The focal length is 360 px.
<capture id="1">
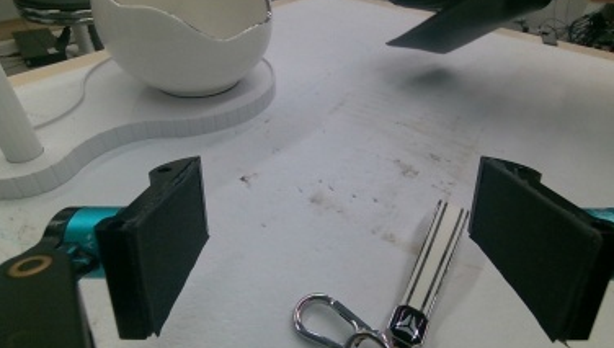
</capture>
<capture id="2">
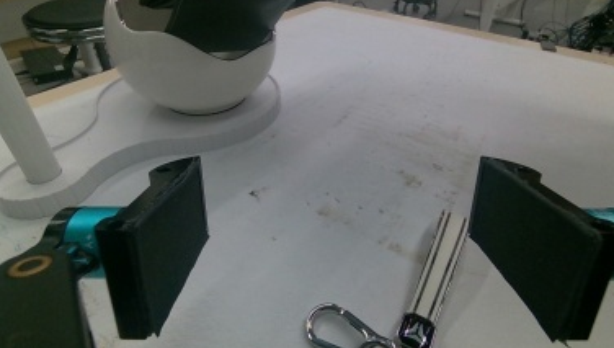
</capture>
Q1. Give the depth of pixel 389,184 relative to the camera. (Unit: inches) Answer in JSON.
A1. {"answer_in": 10.3}

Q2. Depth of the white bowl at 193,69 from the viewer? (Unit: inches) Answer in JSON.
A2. {"answer_in": 9.9}

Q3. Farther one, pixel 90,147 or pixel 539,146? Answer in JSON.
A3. {"answer": "pixel 539,146"}

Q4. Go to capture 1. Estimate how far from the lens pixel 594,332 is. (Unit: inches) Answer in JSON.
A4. {"answer_in": 6.7}

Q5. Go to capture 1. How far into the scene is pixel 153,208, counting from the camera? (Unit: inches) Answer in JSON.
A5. {"answer_in": 2.9}

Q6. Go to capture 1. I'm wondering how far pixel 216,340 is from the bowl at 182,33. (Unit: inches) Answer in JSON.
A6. {"answer_in": 7.4}

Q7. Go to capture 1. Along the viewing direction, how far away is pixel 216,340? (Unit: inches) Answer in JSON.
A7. {"answer_in": 6.1}

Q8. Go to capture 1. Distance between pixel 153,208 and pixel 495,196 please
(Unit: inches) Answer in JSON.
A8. {"answer_in": 3.4}

